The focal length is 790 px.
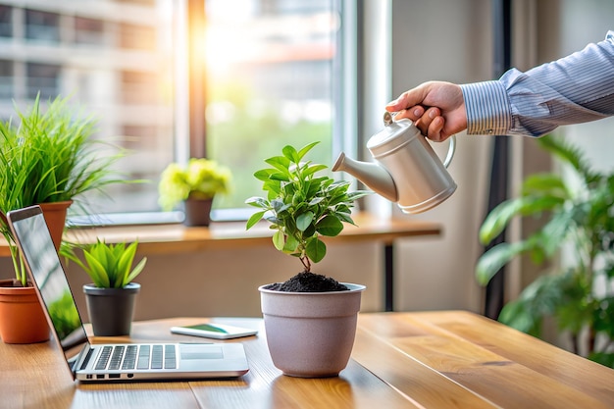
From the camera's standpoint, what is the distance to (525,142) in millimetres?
3664

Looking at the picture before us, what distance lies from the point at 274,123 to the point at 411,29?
733 mm

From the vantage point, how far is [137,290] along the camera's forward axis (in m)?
1.58

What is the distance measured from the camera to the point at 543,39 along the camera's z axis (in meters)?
3.63

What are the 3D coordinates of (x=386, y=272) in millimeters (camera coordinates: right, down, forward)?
(338, 286, 3322)

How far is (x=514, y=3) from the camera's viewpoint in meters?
3.59

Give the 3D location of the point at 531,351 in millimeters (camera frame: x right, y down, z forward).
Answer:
(407, 267, 1430)

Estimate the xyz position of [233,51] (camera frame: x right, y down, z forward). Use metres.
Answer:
(-0.32, -0.67, 3.46)

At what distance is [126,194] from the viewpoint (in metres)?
3.28

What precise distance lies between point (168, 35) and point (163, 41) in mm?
33

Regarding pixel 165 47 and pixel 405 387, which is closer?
pixel 405 387

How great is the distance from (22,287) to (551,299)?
2.16 metres

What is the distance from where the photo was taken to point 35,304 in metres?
1.47

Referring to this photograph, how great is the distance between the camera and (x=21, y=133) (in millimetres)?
1530

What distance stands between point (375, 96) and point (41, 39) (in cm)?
140

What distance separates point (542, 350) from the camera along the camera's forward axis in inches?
56.6

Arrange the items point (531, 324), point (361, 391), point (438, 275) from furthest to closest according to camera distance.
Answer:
point (438, 275), point (531, 324), point (361, 391)

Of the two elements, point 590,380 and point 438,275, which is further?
point 438,275

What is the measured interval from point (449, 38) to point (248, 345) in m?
2.39

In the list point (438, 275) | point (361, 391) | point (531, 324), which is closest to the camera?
point (361, 391)

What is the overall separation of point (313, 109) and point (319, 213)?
2.43m

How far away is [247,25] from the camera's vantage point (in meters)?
3.49

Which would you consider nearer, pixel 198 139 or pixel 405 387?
pixel 405 387
